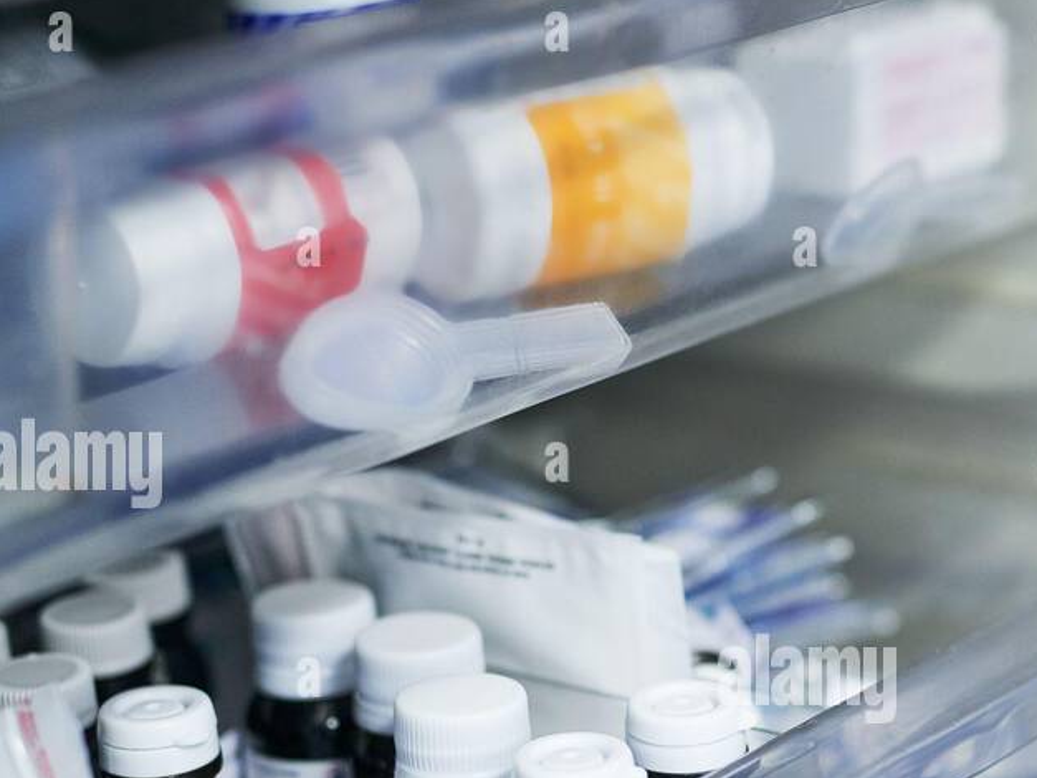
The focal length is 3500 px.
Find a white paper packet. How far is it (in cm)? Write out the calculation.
Pixel: (487, 573)
Opposite edges: (238, 522), (685, 634)
Apparent size = √((685 − 238)² + (634 − 522)²) = 461 px
Actual size ≈ 10.0 cm
Depth = focal length × actual size / apparent size = 3500 × 10.0 / 461 = 75.9 cm
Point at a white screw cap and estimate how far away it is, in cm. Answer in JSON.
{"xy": [460, 737], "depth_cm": 69.4}
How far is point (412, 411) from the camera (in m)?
0.66
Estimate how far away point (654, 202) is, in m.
0.72
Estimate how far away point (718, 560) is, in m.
0.81
